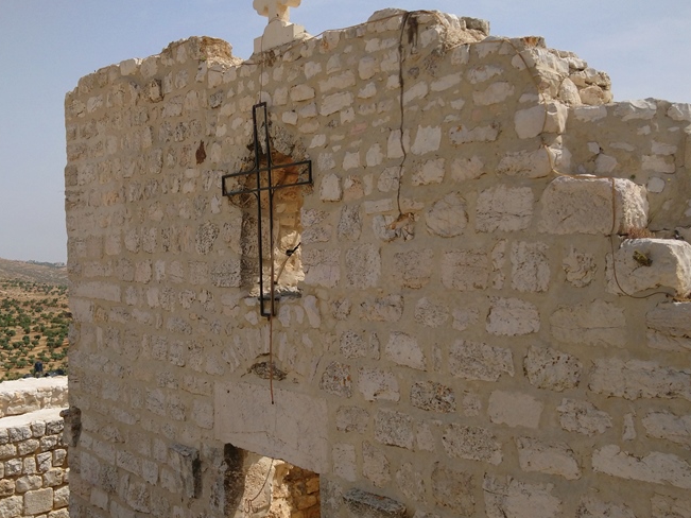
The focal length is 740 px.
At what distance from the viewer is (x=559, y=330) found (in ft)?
10.6

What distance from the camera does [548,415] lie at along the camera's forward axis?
3259 millimetres

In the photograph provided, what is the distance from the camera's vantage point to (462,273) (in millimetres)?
3578

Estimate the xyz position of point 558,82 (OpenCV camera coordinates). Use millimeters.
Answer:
(928, -778, 3450)

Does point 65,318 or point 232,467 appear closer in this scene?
point 232,467

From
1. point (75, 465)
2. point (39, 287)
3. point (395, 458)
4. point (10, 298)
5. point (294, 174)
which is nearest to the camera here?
point (395, 458)

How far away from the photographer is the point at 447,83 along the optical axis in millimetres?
3643

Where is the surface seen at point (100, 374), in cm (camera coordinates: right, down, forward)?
(-206, 97, 603)

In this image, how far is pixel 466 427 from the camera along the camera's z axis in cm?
354

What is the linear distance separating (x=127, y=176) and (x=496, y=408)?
3.60 metres

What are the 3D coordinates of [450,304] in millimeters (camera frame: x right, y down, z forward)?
(491, 216, 3621)

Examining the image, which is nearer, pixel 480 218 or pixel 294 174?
pixel 480 218

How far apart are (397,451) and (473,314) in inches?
33.8

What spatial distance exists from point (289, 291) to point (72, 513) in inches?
134

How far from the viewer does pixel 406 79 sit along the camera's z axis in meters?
3.82

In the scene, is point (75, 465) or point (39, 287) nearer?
point (75, 465)

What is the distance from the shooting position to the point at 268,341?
4556 millimetres

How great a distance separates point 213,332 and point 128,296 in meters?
1.18

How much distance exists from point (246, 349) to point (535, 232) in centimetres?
210

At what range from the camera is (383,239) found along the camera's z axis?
12.9 feet

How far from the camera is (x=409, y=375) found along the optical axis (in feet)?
12.5

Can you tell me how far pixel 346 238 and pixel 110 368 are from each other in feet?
9.24

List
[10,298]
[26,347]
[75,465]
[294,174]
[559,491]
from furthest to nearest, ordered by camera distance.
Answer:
[10,298] → [26,347] → [75,465] → [294,174] → [559,491]
